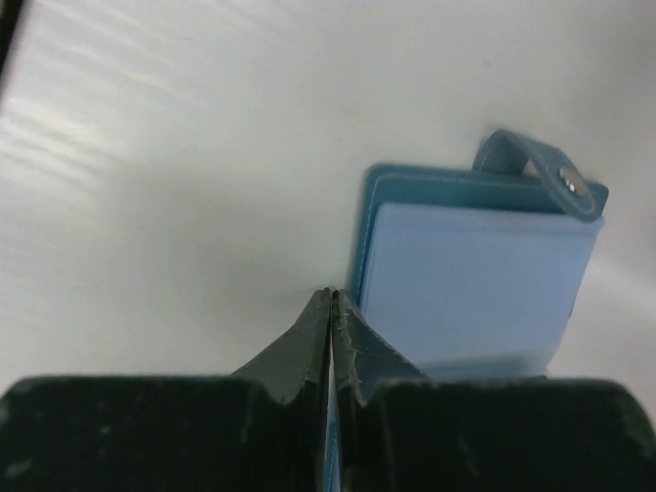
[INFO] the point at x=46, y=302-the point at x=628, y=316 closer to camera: point at x=46, y=302
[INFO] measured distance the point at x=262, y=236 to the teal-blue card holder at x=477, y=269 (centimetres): 8.1
